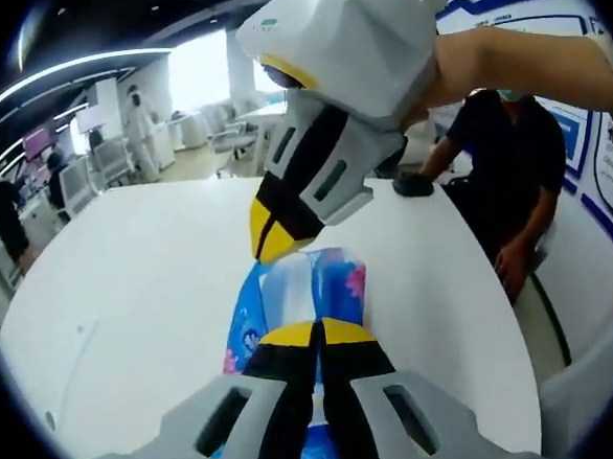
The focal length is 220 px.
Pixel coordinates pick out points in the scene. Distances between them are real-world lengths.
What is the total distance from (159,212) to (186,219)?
10.6cm

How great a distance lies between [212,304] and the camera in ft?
0.770

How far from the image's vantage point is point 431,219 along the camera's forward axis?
0.343m

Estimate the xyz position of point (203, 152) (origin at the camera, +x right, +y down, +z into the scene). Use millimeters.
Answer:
(-1927, -1408, 3606)

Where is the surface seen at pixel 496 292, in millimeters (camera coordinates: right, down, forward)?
(248, 86, 202)

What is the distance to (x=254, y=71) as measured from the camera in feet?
11.636

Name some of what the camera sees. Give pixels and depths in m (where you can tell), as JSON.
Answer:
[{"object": "blue soft pack", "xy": [290, 292], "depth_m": 0.157}, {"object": "white desk", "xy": [133, 287]}]

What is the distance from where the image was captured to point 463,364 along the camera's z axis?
14.6 cm

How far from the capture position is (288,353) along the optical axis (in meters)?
0.074

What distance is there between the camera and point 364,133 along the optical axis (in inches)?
3.90

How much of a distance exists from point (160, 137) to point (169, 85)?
192.1 cm

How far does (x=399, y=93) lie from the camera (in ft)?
0.209

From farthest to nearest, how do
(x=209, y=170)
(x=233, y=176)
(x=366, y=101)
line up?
(x=209, y=170)
(x=233, y=176)
(x=366, y=101)

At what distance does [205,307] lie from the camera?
23.1 cm

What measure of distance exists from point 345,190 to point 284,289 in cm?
8.7

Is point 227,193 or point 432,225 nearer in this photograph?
point 432,225

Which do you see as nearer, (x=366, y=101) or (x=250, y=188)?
(x=366, y=101)

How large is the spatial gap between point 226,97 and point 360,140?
4891 millimetres
